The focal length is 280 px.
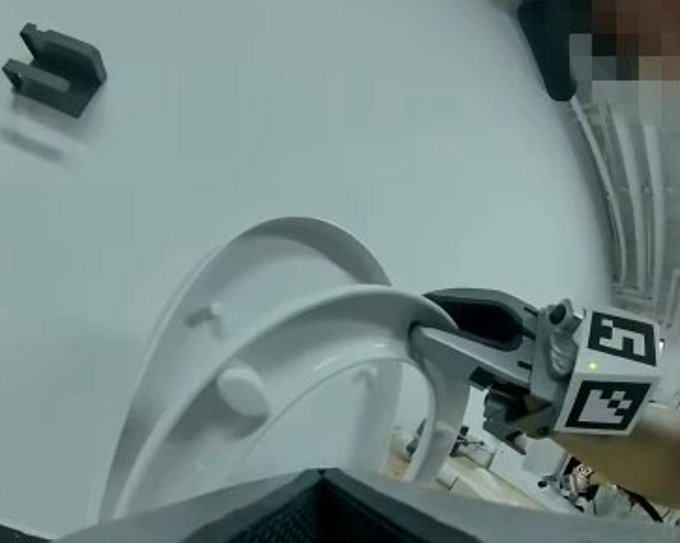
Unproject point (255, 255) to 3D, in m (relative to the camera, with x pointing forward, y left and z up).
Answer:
(0.332, 0.100, 0.021)

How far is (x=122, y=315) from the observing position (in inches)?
16.80

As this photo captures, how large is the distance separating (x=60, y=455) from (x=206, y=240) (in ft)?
1.79

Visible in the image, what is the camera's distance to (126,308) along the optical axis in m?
0.43

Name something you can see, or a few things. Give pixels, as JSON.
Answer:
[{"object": "tilted seat", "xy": [274, 345]}, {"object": "hook", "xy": [59, 66]}]

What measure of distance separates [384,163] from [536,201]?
885mm

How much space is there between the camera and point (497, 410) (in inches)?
8.88

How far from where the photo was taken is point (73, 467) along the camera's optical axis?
345 mm

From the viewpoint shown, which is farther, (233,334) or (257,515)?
(233,334)

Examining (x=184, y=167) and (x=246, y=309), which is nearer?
(x=246, y=309)

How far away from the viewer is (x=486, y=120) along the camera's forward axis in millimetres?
946

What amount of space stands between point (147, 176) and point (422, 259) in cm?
67.2

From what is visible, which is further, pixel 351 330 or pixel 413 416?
pixel 413 416

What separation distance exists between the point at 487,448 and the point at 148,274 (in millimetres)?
1069

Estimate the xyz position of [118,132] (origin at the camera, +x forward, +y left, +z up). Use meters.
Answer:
(0.420, 0.386, 0.273)

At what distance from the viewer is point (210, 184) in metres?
0.51

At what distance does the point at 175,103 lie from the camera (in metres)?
0.47

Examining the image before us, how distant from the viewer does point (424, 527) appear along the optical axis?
0.06m
